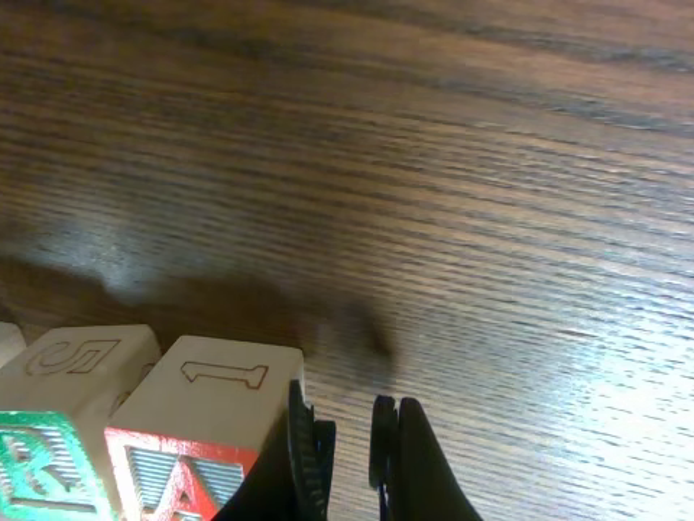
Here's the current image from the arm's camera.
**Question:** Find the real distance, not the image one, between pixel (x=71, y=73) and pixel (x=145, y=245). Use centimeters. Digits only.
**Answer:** 3.7

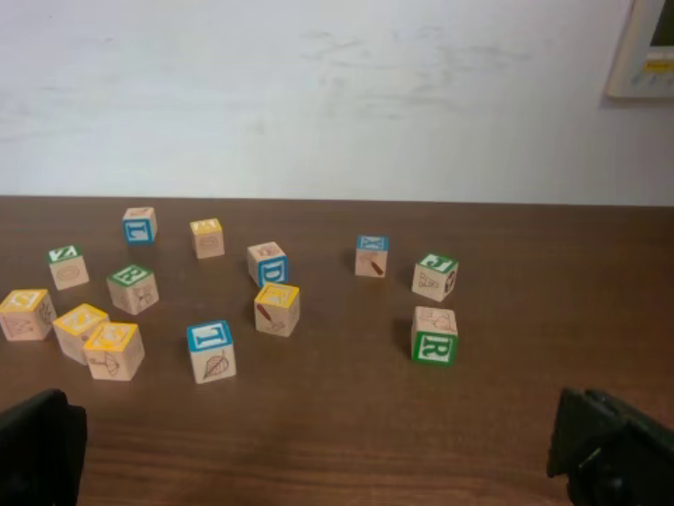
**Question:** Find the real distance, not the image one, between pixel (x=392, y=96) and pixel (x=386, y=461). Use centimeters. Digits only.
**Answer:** 43.3

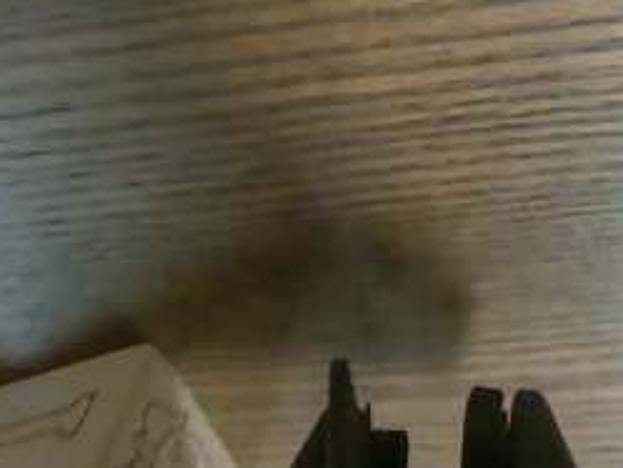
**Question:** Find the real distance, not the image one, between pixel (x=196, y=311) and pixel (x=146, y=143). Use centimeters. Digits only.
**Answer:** 2.4

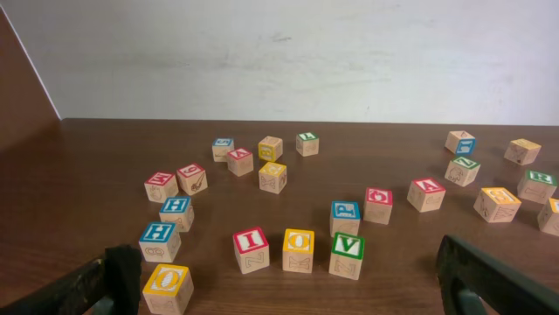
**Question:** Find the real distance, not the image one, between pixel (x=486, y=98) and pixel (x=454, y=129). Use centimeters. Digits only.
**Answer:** 8.5

